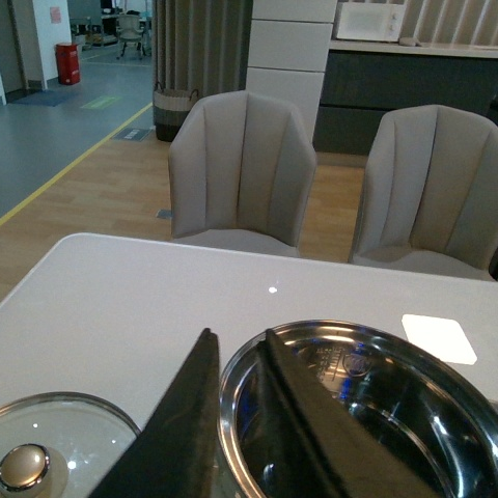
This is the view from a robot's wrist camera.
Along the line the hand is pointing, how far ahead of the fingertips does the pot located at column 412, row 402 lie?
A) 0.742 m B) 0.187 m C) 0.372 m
B) 0.187 m
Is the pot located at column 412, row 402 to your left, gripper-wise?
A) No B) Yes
A) No
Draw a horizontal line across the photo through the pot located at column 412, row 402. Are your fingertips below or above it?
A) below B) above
B) above
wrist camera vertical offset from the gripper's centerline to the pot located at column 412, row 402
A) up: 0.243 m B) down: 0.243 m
B) down: 0.243 m
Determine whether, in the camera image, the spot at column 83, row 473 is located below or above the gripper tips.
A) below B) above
A) below
